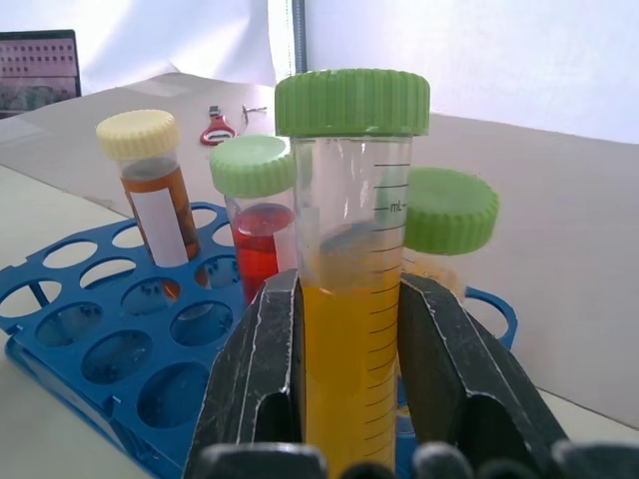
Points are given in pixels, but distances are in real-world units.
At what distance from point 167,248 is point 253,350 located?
156 millimetres

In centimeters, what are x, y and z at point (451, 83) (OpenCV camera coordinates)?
(26.1, -29.9, 74.9)

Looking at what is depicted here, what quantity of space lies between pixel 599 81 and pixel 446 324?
0.742 metres

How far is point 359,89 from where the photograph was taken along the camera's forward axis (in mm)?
70

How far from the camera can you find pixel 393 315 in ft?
0.298

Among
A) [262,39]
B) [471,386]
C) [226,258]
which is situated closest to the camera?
[471,386]

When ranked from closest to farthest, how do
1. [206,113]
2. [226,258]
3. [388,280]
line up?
[388,280] < [226,258] < [206,113]

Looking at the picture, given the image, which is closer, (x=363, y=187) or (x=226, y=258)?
(x=363, y=187)

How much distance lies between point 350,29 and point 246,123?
0.425m

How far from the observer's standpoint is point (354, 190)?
0.078 meters

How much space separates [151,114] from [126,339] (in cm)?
10.6

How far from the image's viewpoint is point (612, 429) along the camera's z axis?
0.176 meters

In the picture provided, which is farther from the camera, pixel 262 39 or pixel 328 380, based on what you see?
pixel 262 39

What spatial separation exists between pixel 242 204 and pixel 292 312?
0.083 metres

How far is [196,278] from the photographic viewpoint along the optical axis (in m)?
0.205

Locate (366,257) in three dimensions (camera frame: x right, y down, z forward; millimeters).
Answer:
(11, 4, 82)

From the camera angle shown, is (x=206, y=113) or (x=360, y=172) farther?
(x=206, y=113)

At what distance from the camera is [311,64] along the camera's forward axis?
0.889m

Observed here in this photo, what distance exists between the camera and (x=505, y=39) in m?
0.665

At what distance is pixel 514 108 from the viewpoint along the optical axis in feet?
2.320

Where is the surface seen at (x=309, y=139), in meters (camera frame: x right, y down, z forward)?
(-0.001, -0.020, 0.078)

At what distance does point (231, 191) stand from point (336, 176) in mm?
76

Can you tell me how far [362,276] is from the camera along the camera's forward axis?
0.083m
